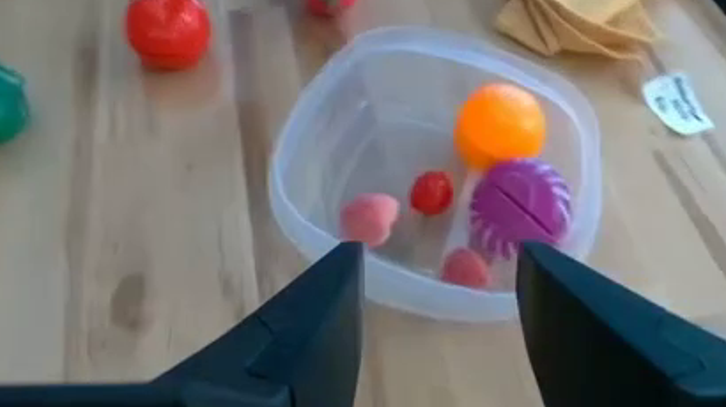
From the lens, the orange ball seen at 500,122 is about 331 millimetres away.
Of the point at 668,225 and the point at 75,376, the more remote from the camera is the point at 668,225.
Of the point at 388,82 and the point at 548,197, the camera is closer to the point at 548,197.
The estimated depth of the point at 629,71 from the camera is 423 millimetres.
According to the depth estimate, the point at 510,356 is 302 millimetres from the camera.
